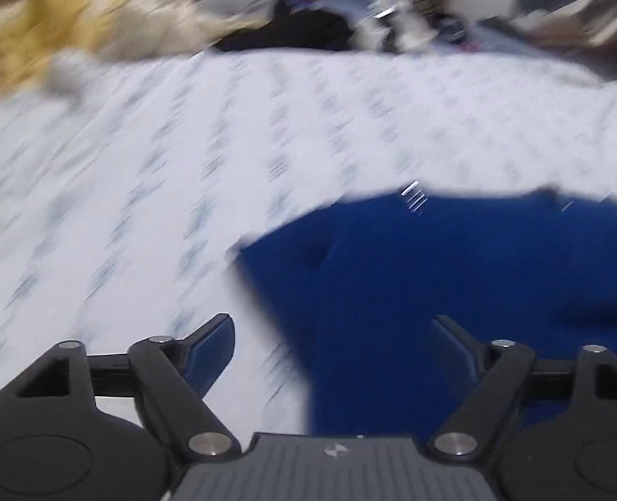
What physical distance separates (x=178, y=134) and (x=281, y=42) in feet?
1.263

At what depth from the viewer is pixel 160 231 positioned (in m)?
0.323

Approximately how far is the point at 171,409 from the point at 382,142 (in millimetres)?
424

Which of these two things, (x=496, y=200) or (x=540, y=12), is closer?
(x=496, y=200)

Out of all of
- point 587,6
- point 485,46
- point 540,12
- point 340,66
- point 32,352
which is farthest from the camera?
point 540,12

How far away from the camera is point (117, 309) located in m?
0.262

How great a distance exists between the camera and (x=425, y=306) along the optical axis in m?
0.273

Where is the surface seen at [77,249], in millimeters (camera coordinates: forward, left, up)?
(297, 184, -2)

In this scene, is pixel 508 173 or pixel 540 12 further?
pixel 540 12

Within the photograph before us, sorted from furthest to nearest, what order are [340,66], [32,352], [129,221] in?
[340,66], [129,221], [32,352]

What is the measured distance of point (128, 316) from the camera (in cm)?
25.9

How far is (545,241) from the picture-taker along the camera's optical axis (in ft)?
1.092

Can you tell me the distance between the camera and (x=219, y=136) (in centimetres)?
44.2

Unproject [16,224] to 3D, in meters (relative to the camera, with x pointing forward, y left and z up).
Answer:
(0.306, 0.260, 0.018)

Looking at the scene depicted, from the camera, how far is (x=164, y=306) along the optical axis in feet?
0.884

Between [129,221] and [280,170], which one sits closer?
[129,221]

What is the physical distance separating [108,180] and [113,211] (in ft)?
0.159

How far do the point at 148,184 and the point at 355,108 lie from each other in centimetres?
28.4

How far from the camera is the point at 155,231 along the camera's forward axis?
1.058 feet

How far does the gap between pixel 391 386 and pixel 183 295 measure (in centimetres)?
14.8

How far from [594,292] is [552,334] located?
7.1 centimetres

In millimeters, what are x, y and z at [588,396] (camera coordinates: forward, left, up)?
(66, -54, -30)

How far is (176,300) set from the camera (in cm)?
27.4
